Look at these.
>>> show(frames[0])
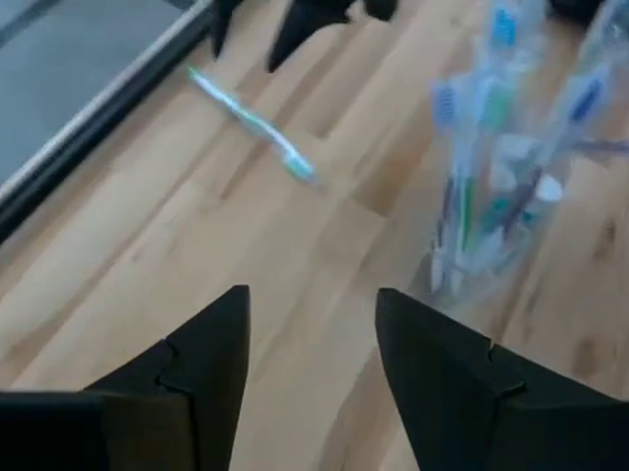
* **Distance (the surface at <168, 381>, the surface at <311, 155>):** 38.1 centimetres
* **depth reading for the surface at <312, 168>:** 41.9 centimetres
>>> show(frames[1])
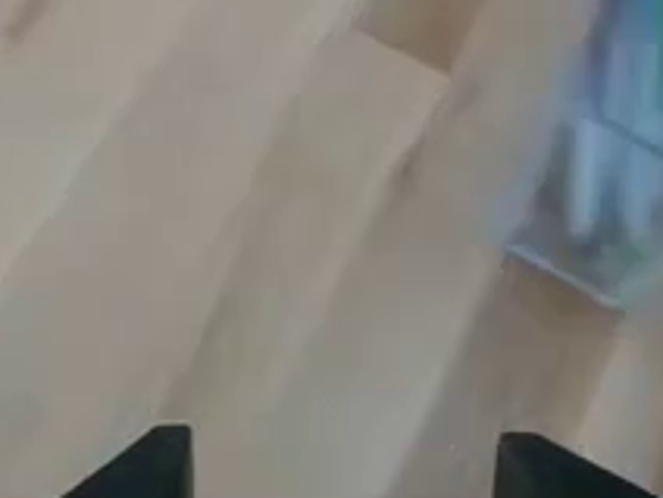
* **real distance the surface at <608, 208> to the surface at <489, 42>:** 9.4 centimetres
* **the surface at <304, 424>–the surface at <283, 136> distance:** 10.2 centimetres
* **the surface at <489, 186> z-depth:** 35.4 centimetres
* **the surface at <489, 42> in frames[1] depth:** 38.1 centimetres
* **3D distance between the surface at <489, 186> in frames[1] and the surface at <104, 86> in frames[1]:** 13.6 centimetres
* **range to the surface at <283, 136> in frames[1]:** 35.0 centimetres
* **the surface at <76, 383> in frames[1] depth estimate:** 30.0 centimetres
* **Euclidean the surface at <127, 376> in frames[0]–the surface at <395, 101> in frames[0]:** 45.4 centimetres
